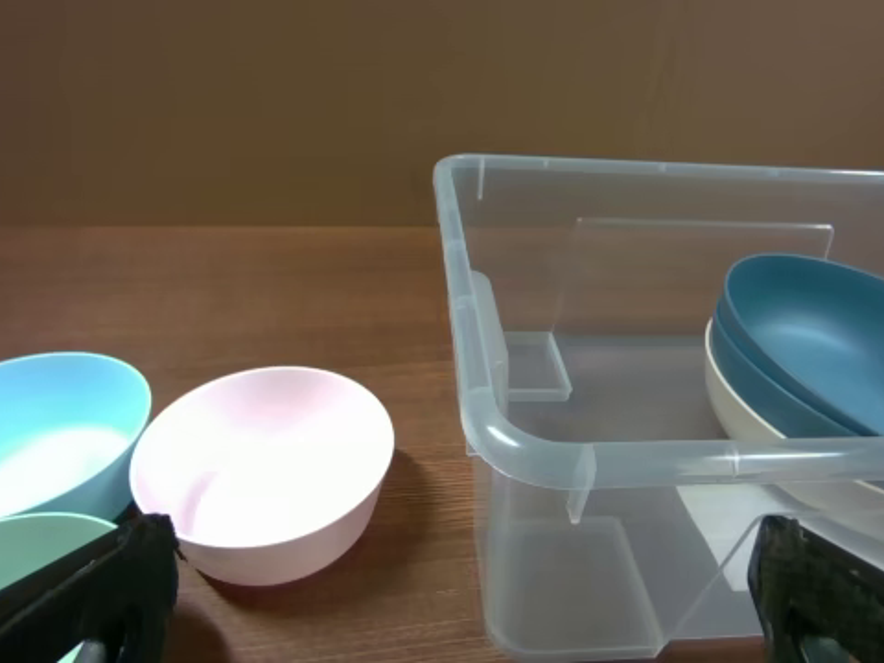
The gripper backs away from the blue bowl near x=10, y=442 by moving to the right.
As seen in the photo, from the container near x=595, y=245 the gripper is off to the left.
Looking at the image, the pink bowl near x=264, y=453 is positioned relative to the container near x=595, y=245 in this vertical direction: down.
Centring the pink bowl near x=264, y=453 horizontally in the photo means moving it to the right.
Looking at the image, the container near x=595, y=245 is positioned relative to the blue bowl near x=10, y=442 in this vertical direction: up.
